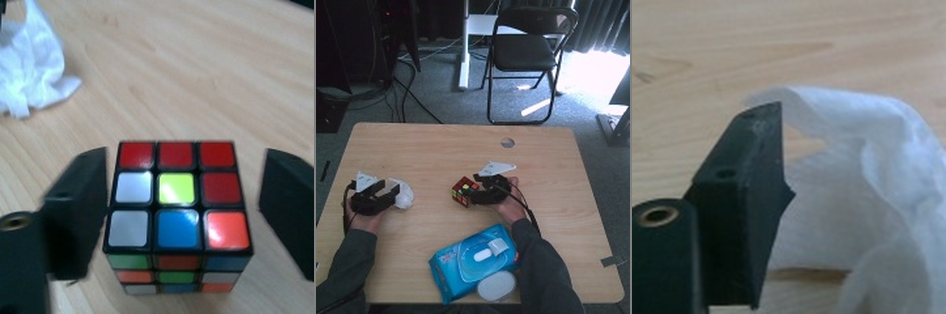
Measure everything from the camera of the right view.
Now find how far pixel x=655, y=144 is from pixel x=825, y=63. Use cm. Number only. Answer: 9
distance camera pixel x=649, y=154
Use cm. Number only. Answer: 18
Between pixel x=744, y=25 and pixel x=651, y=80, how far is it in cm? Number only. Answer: 6
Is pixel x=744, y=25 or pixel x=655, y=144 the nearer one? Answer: pixel x=655, y=144
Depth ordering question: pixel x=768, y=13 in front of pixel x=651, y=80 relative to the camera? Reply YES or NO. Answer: NO
